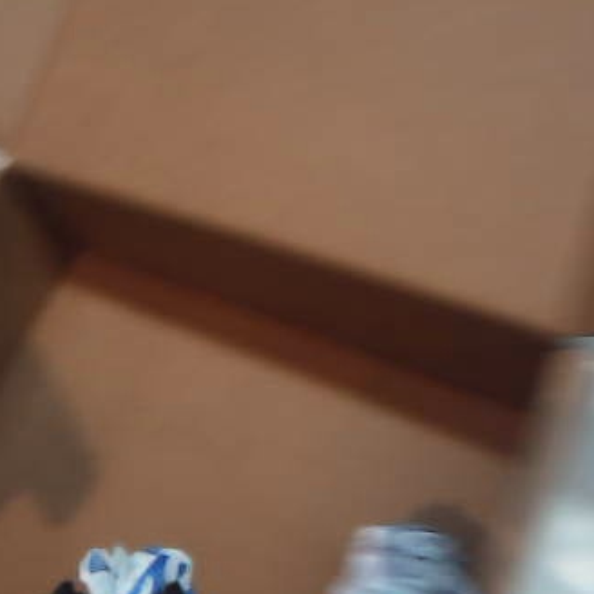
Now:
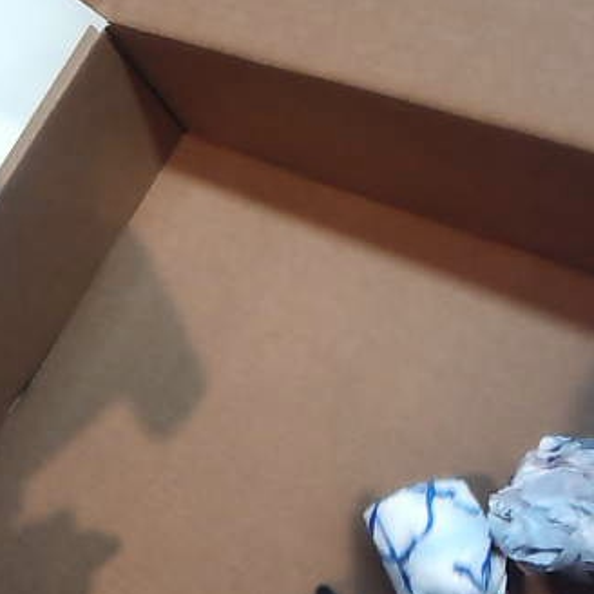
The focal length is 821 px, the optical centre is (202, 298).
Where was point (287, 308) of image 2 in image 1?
[171, 407]
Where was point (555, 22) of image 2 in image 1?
[366, 182]
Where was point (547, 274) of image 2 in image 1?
[384, 375]
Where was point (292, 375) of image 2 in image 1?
[176, 468]
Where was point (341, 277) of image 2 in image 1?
[217, 379]
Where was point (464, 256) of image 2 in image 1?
[318, 360]
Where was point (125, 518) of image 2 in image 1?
out of view
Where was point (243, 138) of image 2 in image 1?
[132, 255]
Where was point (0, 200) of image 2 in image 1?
out of view
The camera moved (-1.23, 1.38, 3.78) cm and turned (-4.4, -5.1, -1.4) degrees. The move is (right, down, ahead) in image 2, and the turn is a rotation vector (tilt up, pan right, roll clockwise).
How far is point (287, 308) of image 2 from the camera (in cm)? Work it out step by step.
Match in image 1: (171, 407)
Lens distortion: small
Corrected for the turn = (171, 407) rotated by (4.4, 5.1, 1.4) degrees = (242, 343)
Shift in x = 242 - 287 = -45 px
Pixels from centre = 242 - 202 = 40 px
Depth = (focal length * move right - pixels from centre * move ahead) / shift = (821 * (-1.23) - 40 * 3.78) / (-45) = (-1009.83 - 151.2) / (-45) = -1161.03 / (-45) = 25.8 cm
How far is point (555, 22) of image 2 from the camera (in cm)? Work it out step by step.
Match in image 1: (366, 182)
Lens distortion: small
Corrected for the turn = (366, 182) rotated by (4.4, 5.1, 1.4) degrees = (450, 119)
Shift in x = 450 - 555 = -105 px
Pixels from centre = 450 - 202 = 248 px
Depth = (focal length * move right - pixels from centre * move ahead) / shift = (821 * (-1.23) - 248 * 3.78) / (-105) = (-1009.83 - 937.44) / (-105) = -1947.27 / (-105) = 18.5 cm
